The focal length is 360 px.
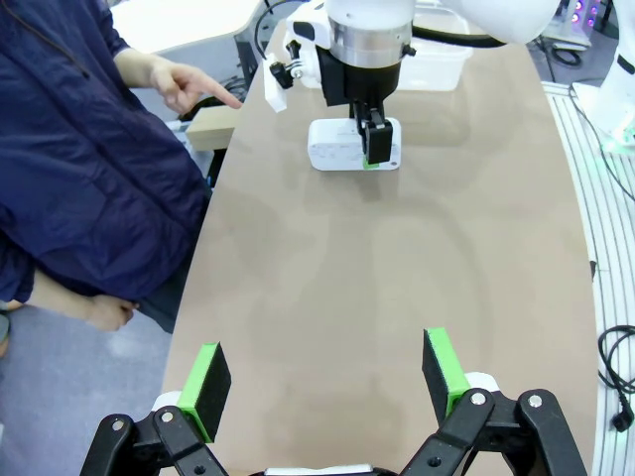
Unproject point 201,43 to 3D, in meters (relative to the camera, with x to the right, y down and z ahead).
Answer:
(-0.322, -0.544, 0.834)

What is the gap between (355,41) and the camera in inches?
11.92

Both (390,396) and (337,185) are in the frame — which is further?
(337,185)

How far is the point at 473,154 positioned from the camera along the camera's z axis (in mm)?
533

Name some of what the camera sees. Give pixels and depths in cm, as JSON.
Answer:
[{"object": "clock", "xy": [337, 157], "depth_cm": 52.4}]

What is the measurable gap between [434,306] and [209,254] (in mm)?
331

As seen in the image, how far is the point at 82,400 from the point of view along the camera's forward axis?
142.6 centimetres

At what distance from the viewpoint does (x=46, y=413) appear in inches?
55.46

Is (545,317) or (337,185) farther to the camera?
(337,185)

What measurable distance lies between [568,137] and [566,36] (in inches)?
75.89

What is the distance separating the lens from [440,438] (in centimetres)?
7.8

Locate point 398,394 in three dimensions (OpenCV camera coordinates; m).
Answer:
(0.094, 0.182, 0.405)

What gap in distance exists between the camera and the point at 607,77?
0.576 metres

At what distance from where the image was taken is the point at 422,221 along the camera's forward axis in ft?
1.635

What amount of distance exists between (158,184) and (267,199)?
0.194 m

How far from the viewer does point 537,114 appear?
55.2 centimetres

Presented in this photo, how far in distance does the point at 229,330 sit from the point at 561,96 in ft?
3.095

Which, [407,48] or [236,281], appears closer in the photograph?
[407,48]
